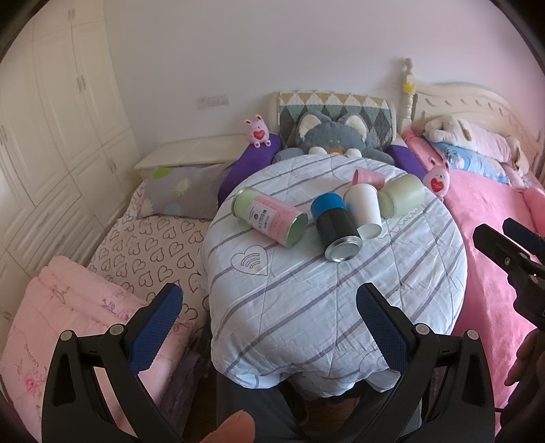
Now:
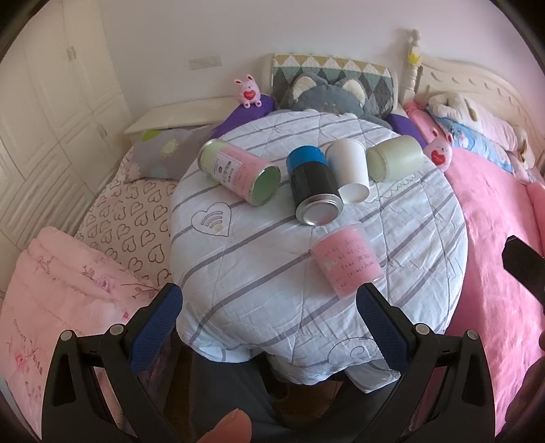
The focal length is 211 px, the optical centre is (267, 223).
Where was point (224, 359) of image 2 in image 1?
[257, 384]
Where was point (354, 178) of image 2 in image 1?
[369, 219]
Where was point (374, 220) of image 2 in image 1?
[387, 253]
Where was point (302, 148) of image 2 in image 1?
[325, 195]
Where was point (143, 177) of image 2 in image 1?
[156, 214]
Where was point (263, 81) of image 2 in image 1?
[270, 120]
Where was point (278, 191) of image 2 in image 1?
[305, 232]
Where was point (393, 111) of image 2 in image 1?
[393, 141]
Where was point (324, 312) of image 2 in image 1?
[354, 331]
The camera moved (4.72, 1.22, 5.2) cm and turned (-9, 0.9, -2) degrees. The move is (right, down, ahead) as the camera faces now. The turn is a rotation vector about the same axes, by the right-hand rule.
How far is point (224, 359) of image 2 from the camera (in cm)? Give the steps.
Same point in image 1: (257, 384)
Lens distortion: too large to triangulate
Estimated depth ≈ 33.0 cm
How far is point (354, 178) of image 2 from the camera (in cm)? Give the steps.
Same point in image 1: (369, 219)
Lens distortion: too large to triangulate
Estimated depth ≈ 27.8 cm
